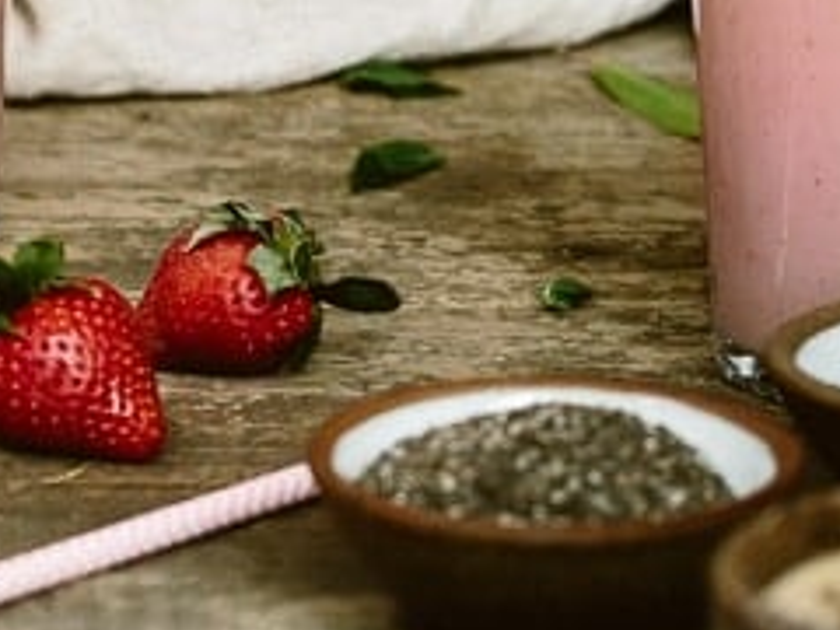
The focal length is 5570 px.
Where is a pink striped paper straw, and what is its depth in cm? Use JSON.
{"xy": [61, 561], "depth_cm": 98.2}
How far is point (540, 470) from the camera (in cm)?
95.8
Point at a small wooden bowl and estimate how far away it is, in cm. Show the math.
Pixel: (551, 554)
Opposite edges: (341, 526), (803, 477)
Size in pixels = √((803 − 341)² + (526 − 477)²) = 465 px
Physical size ≈ 7.9 cm
Distance = focal length × physical size / size in pixels = 5570 × 7.9 / 465 = 94.6 cm
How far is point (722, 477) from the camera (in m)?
0.96
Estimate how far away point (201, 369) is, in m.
1.08
